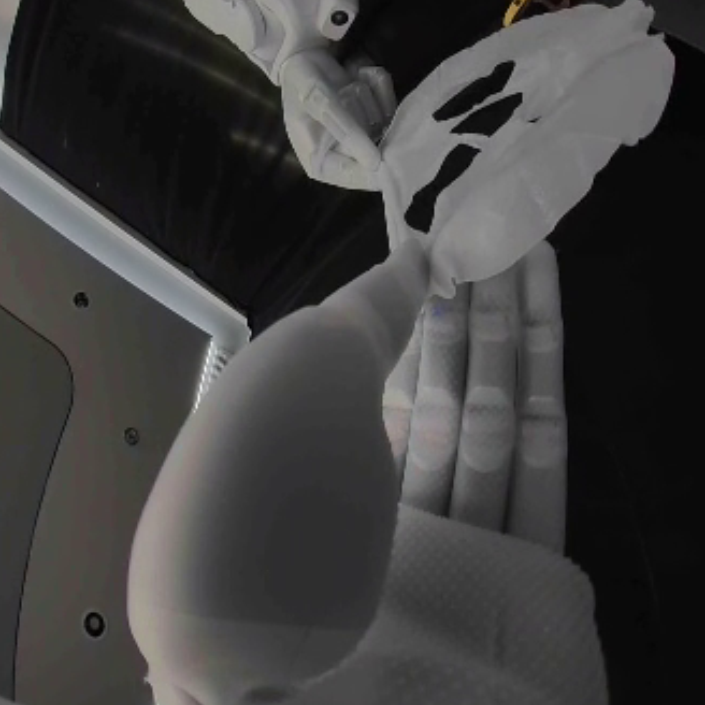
estimated depth of the point at (125,252) (centimeters) ... 117.9
the point at (142,254) behind the point at (136,400) (depth) (centimeters) ... 23.4
distance camera to the point at (252,220) (centimeters) ... 125.1
